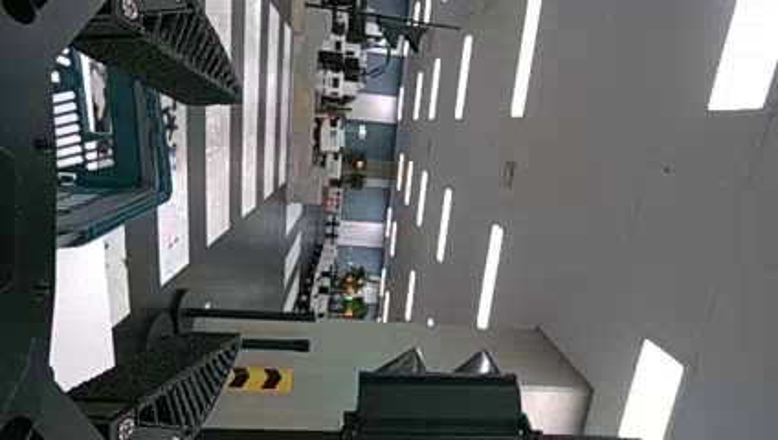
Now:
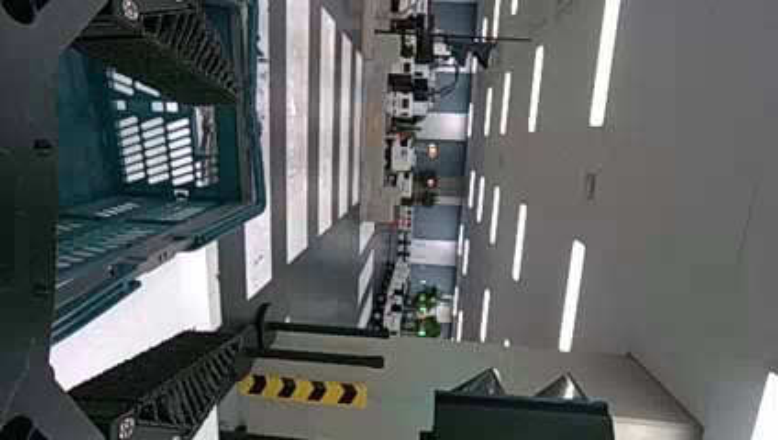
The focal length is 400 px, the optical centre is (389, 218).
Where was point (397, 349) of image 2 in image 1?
[323, 332]
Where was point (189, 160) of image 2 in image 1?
[77, 140]
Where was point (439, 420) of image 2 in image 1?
[363, 400]
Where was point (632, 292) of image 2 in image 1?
[542, 272]
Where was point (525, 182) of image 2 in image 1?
[452, 168]
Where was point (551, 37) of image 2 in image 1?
[479, 27]
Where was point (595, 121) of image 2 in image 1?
[516, 112]
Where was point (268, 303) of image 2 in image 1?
[185, 289]
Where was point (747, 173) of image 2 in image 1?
[638, 167]
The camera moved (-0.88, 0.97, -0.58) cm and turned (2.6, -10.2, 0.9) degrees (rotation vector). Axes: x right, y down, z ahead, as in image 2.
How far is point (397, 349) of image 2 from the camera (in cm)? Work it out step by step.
In image 1: (323, 332)
Lens distortion: small
Without the rotation = (323, 332) rotated by (-2.6, 10.2, -0.9) degrees = (396, 351)
Parallax in y = 351 - 349 = 2 px, too small to triangulate
Estimated depth ≈ 295.3 cm
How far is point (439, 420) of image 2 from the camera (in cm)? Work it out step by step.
In image 1: (363, 400)
Lens distortion: small
Without the rotation = (363, 400) rotated by (-2.6, 10.2, -0.9) degrees = (438, 423)
Parallax in y = 423 - 420 = 3 px, too small to triangulate
Estimated depth ≈ 163.7 cm
